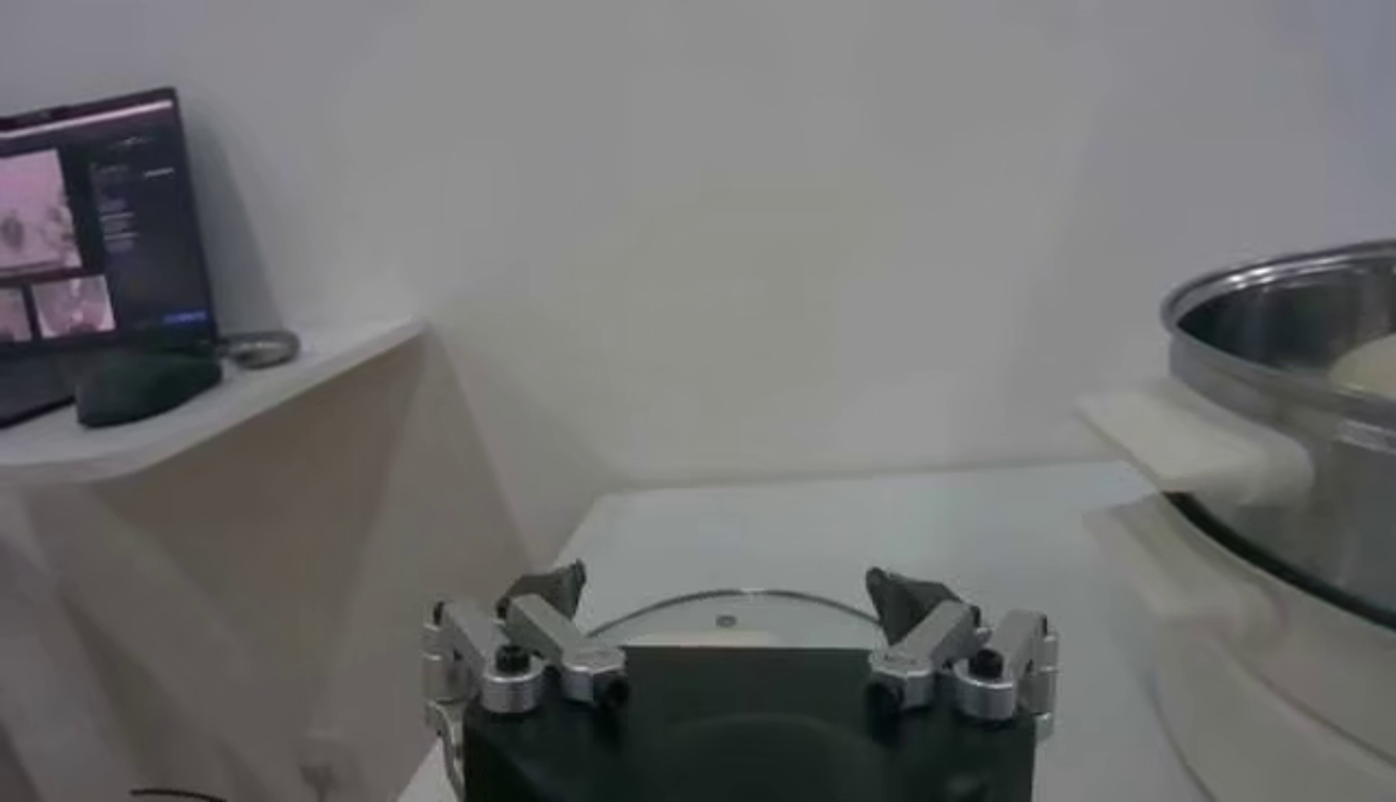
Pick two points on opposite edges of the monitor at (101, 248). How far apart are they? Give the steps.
True span ≈ 24.0 cm
Opposite edges: (91, 103), (108, 344)
Span in the image = √((108 - 91)² + (344 - 103)²) = 242 px
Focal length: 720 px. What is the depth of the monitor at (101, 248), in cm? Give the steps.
Distance from the camera = focal length × true span / span in the image = 720 × 24.0 / 242 = 71.4 cm
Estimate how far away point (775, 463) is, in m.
0.721
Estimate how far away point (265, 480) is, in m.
0.850
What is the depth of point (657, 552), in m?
0.622
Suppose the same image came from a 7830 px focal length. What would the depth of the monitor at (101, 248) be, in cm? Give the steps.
Distance from the camera = focal length × true span / span in the image = 7830 × 24.0 / 242 = 776.5 cm
